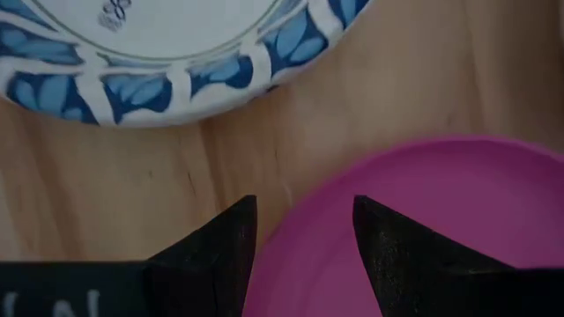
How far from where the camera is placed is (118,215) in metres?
0.134

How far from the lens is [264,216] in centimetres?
13.8

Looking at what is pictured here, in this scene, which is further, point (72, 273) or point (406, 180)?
point (406, 180)

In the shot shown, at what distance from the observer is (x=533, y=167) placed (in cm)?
14.3

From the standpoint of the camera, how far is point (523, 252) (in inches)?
5.74

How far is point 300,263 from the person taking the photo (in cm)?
14.0

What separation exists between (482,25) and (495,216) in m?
0.098

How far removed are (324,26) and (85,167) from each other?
122 mm

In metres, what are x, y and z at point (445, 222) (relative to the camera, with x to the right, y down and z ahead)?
(0.082, 0.031, 0.144)

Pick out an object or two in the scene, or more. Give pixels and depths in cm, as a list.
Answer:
- pink plate (441, 219): 14.4 cm

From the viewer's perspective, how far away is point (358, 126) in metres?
0.140

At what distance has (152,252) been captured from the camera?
0.443ft

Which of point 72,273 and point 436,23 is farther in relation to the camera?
point 436,23

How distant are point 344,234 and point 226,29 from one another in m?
0.111

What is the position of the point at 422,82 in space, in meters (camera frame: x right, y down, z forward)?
(0.069, -0.040, 0.142)

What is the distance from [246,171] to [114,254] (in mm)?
74

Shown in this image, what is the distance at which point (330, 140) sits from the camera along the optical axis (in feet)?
0.458
